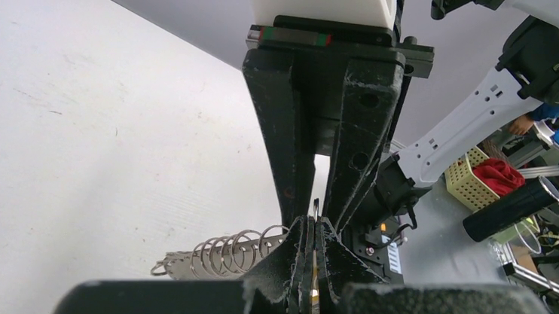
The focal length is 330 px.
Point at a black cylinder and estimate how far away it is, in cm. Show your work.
Location: (515, 211)
Opposite edges: (504, 196), (518, 222)
Size in the image = √((518 − 504)² + (222 − 196)²) = 30 px
Physical size ≈ 6.8 cm
Distance from the camera = focal length × physical size ÷ size in the image = 330 × 6.8 ÷ 30 = 74.8 cm
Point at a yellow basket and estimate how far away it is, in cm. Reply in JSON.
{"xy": [471, 181], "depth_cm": 85.5}
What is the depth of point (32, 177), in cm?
34.8
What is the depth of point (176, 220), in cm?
41.3
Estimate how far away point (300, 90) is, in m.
0.15
